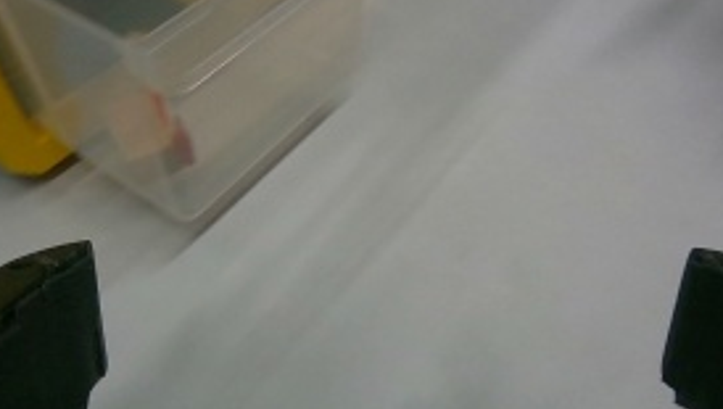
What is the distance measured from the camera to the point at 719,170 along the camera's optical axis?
272 mm

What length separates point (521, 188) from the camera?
10.19 inches

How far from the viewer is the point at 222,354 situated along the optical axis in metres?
0.20

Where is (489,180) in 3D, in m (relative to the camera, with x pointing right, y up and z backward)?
(0.057, 0.010, -0.261)

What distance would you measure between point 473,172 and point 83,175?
6.95 inches

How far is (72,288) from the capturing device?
0.08 m

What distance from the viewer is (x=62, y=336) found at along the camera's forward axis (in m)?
0.07

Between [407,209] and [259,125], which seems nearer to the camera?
[259,125]

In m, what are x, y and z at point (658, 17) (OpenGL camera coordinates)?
(0.171, 0.108, -0.348)

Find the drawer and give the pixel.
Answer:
[193, 75]

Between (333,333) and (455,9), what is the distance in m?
0.22

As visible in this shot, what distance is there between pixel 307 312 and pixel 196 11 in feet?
0.36

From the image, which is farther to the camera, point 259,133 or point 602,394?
point 259,133

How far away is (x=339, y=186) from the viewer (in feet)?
0.84

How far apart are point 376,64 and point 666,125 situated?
0.480ft

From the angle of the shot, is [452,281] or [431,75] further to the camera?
[431,75]

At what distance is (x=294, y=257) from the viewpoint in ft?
0.75

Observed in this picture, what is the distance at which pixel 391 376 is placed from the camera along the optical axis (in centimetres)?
19.9
